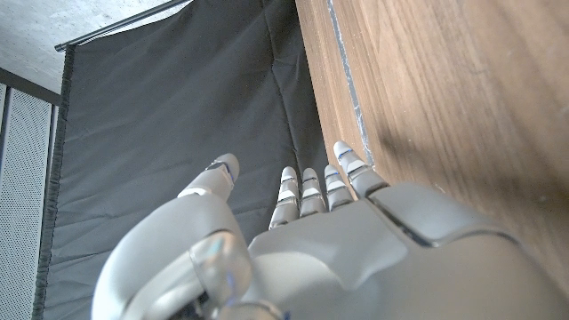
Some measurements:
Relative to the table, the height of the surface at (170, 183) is 446 mm.
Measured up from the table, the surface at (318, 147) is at 15 mm.
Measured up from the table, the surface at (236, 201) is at 254 mm.
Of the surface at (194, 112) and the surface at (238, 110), the surface at (238, 110) is lower.
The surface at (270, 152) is 148 mm above the table.
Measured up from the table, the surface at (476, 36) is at 0 mm.
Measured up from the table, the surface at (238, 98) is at 219 mm.
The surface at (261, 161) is 175 mm above the table.
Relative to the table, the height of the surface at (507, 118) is 0 mm.
